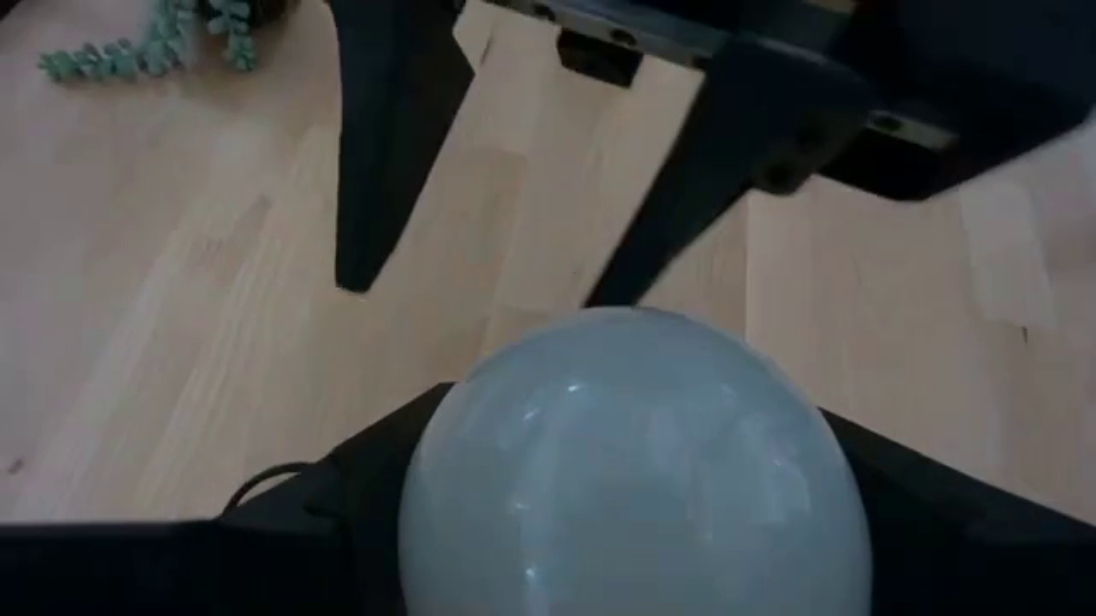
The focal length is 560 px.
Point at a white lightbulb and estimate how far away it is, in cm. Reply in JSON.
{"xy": [629, 486], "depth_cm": 6.4}
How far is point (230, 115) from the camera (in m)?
0.317
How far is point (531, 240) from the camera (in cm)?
29.1
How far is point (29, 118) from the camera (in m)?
0.307
